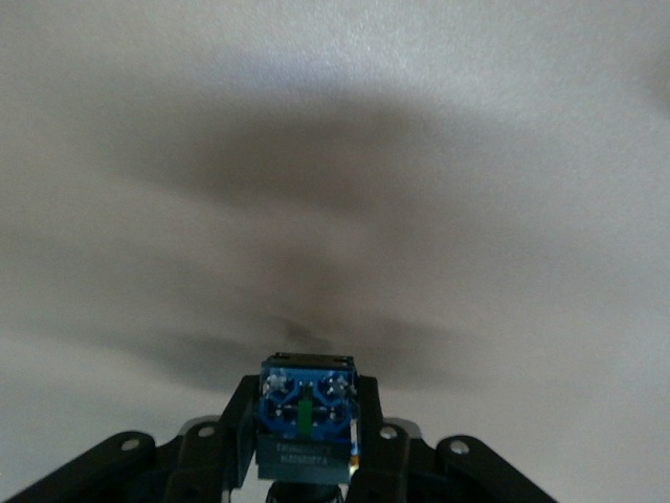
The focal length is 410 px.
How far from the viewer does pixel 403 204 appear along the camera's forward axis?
0.15 metres

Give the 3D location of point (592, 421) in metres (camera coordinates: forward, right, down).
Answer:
(0.181, 0.115, 0.076)

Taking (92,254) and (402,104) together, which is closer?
(402,104)

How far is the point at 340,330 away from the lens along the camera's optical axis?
0.17 meters

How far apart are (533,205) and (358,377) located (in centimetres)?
9.1

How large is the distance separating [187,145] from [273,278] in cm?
5.8

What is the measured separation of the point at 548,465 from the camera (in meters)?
0.19

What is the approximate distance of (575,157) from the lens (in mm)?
140

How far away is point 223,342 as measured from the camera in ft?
0.56

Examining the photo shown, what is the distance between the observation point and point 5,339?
17.6cm

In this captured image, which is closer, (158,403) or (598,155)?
(598,155)

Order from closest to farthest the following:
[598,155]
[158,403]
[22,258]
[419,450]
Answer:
1. [419,450]
2. [598,155]
3. [22,258]
4. [158,403]

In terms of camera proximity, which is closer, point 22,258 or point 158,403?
point 22,258

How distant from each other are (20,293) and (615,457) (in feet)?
0.90

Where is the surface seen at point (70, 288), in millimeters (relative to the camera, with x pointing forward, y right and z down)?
(165, -110, 15)

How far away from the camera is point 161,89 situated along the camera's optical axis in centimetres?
13.6

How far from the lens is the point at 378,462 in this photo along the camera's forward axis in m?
0.10

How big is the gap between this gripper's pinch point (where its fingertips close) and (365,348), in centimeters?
3.1

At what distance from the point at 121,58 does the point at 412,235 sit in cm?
11.7

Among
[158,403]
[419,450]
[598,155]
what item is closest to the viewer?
[419,450]

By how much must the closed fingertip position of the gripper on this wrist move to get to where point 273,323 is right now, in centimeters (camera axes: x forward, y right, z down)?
(0.4, -1.6, -3.1)

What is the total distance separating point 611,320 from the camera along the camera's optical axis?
16.2 centimetres

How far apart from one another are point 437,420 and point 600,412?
0.07 m

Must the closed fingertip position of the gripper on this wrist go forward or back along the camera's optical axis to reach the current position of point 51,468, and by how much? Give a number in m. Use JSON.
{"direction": "forward", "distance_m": 0.040}

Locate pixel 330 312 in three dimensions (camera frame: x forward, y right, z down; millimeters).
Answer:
(165, -3, 24)

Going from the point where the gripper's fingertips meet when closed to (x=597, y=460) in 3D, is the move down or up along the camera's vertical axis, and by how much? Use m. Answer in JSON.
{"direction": "down", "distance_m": 0.038}

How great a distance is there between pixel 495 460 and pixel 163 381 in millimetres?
142
